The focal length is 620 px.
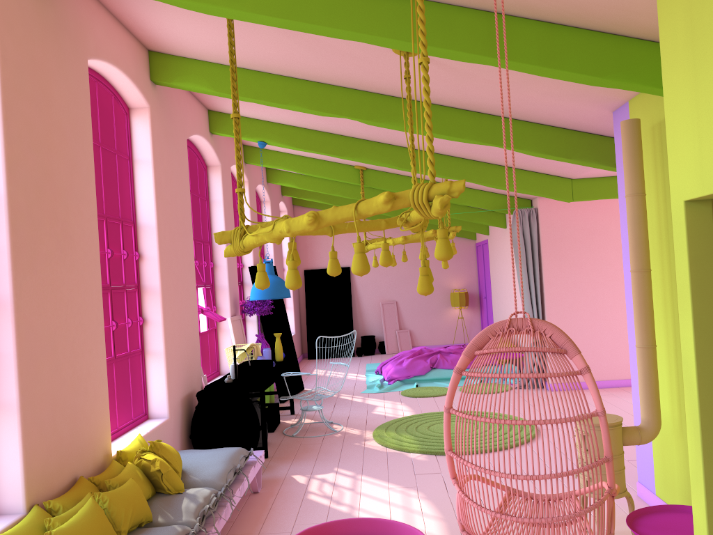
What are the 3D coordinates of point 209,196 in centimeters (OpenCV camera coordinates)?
(-198, -106, 831)

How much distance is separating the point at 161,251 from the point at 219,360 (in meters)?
2.87

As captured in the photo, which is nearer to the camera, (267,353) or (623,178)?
(623,178)

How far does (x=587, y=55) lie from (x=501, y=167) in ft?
13.3

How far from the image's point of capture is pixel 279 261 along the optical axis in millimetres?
12735

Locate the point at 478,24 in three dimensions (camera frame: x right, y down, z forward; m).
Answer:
(0.72, -1.48, 3.64)

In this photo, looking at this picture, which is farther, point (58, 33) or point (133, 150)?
point (133, 150)

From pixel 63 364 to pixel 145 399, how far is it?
1917 mm

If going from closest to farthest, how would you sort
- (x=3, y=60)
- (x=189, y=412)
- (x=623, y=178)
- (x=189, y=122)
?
(x=3, y=60) → (x=623, y=178) → (x=189, y=412) → (x=189, y=122)

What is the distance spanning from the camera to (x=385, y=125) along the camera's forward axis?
5712 mm

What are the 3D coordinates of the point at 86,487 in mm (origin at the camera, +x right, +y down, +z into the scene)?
(-1640, 1296, 3754)

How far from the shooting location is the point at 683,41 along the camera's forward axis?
2.59m

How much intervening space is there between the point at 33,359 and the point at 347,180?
22.1ft

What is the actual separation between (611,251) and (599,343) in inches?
54.8

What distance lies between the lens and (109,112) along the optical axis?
5.34 meters

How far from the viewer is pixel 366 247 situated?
379 inches

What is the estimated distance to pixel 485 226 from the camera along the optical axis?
13.5 m

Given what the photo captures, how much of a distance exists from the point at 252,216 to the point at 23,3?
6.56 metres

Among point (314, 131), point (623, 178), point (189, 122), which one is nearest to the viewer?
point (623, 178)

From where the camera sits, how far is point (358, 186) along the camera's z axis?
38.5ft

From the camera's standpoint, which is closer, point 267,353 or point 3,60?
point 3,60

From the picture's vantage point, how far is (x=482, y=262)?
1458 cm

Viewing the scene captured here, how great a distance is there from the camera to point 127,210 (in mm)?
5589
